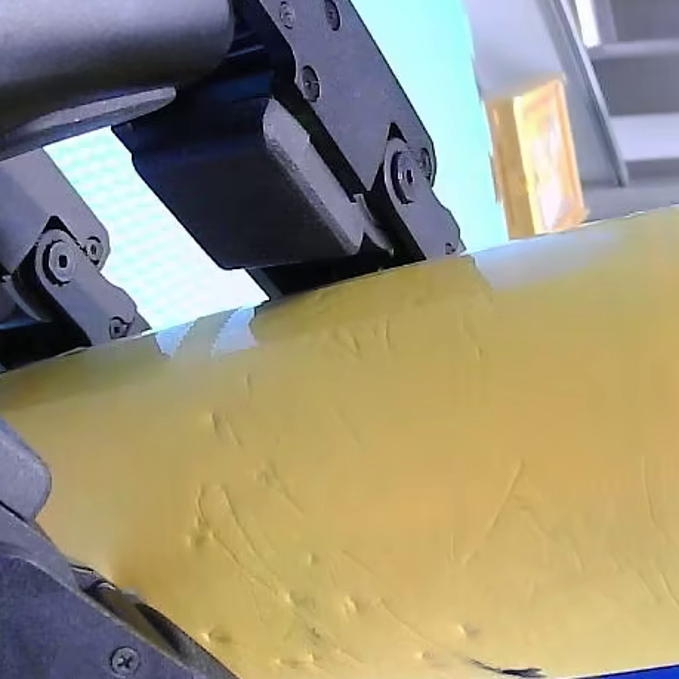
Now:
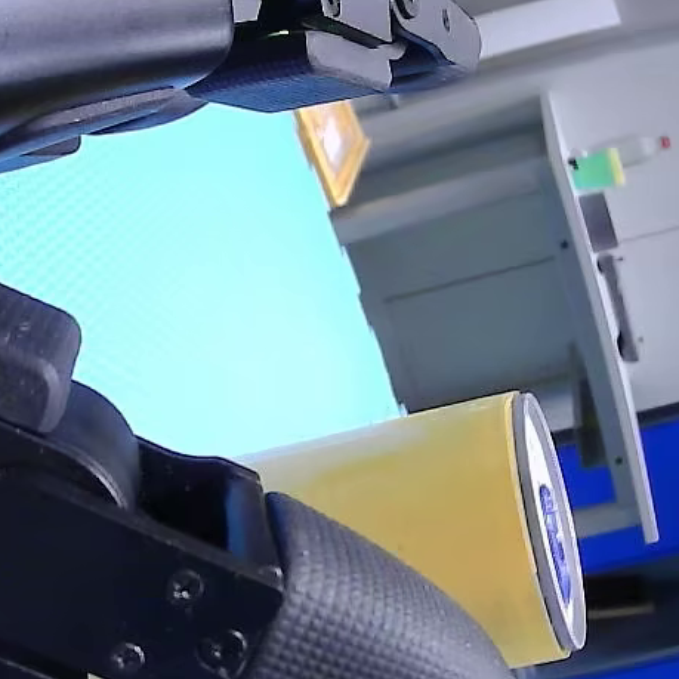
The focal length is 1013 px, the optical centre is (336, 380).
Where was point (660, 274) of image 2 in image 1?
out of view
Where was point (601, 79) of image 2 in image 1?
out of view
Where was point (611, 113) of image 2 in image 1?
out of view
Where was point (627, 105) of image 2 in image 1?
out of view
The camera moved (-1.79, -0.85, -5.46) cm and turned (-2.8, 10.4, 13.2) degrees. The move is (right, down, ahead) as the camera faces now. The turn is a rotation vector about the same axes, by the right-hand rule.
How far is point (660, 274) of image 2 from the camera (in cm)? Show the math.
In image 1: out of view, so can't triangulate
Estimated depth: about 238.4 cm
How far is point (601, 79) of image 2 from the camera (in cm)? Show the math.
In image 1: out of view, so can't triangulate
Estimated depth: about 223.9 cm
